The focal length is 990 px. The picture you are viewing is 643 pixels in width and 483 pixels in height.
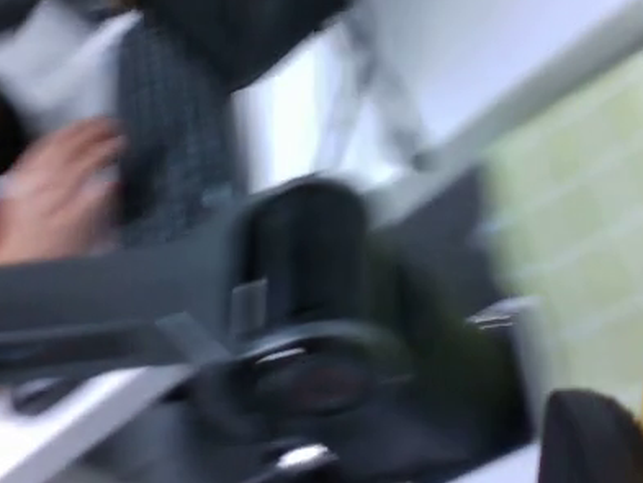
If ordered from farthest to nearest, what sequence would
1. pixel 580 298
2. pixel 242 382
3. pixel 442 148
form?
1. pixel 442 148
2. pixel 580 298
3. pixel 242 382

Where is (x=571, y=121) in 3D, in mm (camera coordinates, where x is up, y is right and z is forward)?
(66, 137, 544)

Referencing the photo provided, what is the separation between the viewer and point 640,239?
48.3 centimetres

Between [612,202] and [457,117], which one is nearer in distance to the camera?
[612,202]

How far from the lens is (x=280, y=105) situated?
749 mm

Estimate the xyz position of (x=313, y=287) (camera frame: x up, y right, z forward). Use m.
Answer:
(-0.019, -0.003, 0.405)

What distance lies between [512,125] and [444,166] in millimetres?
49

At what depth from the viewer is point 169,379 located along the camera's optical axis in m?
0.416

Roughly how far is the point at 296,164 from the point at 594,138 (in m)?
0.238

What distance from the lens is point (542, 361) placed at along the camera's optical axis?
49.4 centimetres

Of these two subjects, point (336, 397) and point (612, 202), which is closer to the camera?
point (336, 397)

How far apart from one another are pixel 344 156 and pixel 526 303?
0.202 m

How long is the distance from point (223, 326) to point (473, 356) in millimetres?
141

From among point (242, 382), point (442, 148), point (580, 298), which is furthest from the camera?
point (442, 148)

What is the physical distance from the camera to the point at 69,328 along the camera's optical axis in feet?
1.338

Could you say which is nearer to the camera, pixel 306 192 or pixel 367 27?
pixel 306 192

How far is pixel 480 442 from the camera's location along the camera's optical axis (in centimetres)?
48.4

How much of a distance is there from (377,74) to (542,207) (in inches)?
7.76

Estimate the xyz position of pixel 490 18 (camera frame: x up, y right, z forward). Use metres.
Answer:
(0.142, 0.107, 0.628)

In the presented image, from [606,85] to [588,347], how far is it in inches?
5.89

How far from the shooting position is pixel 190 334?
399 millimetres

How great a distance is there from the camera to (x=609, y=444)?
0.336 feet

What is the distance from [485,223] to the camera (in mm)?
556
